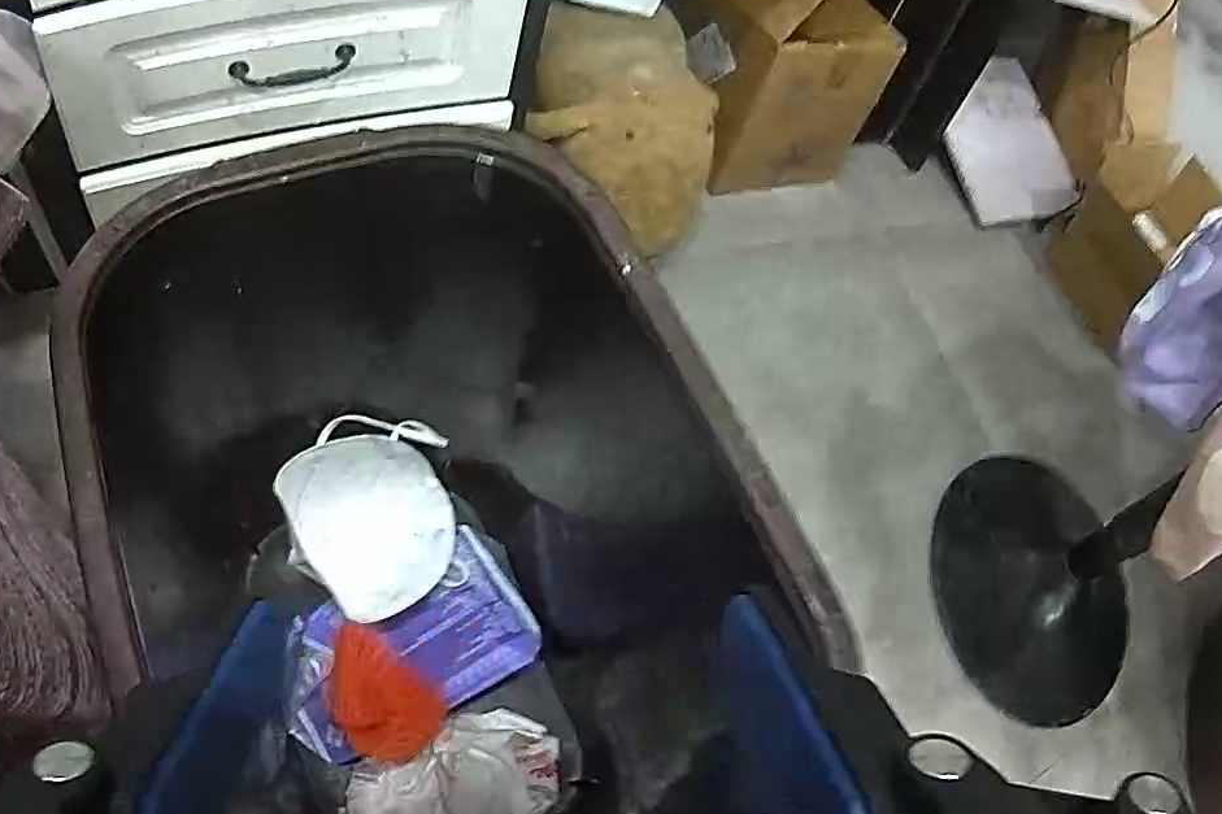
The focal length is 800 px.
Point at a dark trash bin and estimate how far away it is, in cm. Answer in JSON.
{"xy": [86, 356], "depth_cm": 24.0}
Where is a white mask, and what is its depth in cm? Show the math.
Pixel: (364, 518)
Endpoints: (291, 541), (447, 491)
Size in pixels = √((447 - 291)² + (541 - 491)²) = 164 px
True size ≈ 9.9 cm
Depth = focal length × true size / size in pixels = 800 × 9.9 / 164 = 48.3 cm
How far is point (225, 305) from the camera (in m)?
0.334
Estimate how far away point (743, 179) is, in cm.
106.5
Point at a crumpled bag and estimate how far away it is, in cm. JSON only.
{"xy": [455, 802], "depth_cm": 37.0}
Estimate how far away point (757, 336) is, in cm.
96.7
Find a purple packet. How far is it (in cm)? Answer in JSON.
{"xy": [469, 640], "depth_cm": 45.5}
